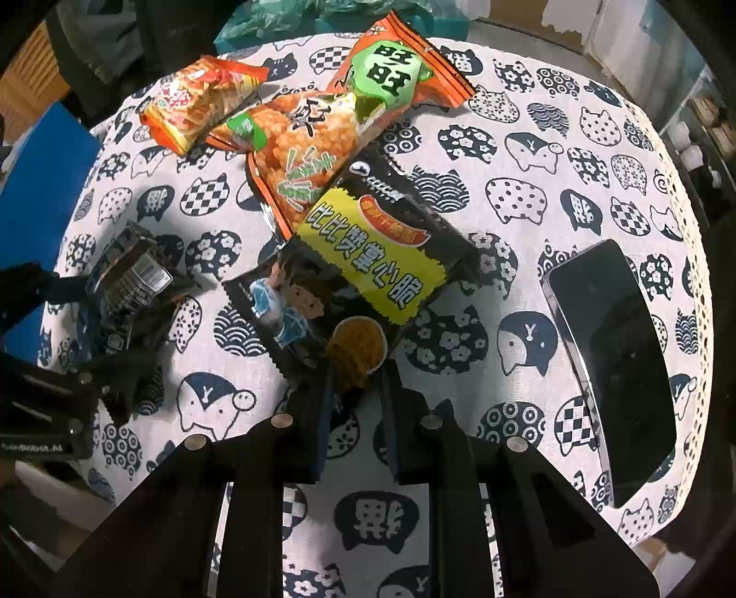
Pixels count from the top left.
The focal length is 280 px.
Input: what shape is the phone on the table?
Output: It's a flat rectangle with rounded corners.
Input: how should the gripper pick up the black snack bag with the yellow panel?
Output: Pinch it gently by a sealed edge so the contents don't get crushed.
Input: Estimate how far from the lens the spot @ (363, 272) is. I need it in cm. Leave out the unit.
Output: 10.9
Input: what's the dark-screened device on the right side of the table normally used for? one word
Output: Communication
